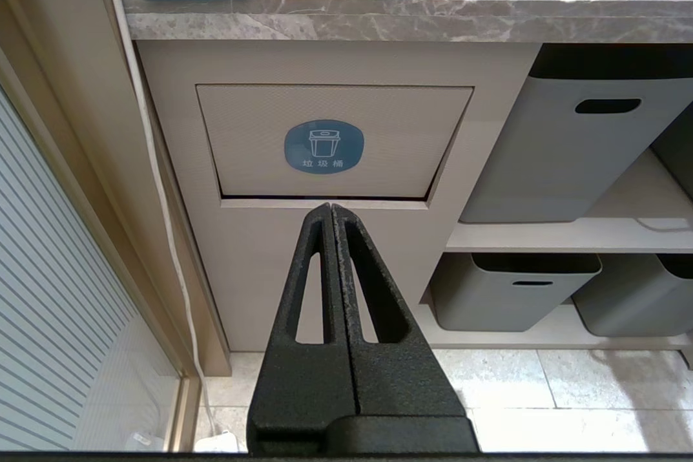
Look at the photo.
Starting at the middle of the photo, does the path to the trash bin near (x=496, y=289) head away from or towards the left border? away from
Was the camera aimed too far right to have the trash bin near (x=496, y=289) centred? no
